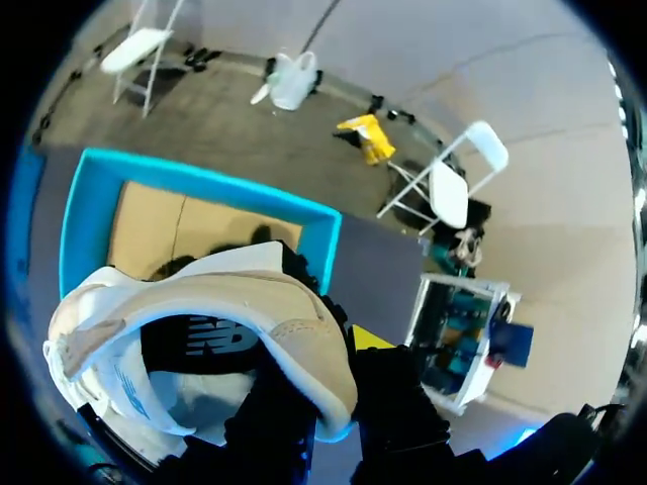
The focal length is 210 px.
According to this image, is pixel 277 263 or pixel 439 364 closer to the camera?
pixel 277 263

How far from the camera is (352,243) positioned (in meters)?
0.424

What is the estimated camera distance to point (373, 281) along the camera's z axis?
44.6 cm

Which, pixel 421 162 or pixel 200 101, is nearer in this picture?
pixel 200 101

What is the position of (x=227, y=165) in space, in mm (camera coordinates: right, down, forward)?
(-587, -445, 966)

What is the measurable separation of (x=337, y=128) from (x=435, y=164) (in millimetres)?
671

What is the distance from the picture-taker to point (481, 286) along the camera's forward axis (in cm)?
104.7

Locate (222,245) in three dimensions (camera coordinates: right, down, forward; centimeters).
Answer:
(-18.4, -0.6, 30.6)

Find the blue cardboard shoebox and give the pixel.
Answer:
[193, 183]

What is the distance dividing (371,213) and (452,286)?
0.729 metres

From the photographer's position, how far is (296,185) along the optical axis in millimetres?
1141

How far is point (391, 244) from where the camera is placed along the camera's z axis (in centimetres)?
46.7

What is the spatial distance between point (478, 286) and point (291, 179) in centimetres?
126.6

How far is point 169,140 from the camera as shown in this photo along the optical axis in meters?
0.790

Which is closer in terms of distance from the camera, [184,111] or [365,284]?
[365,284]

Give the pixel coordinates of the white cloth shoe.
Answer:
[227, 301]

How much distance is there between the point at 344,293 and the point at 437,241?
141.8cm

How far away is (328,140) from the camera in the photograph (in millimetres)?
1224

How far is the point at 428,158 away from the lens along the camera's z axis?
1660 millimetres
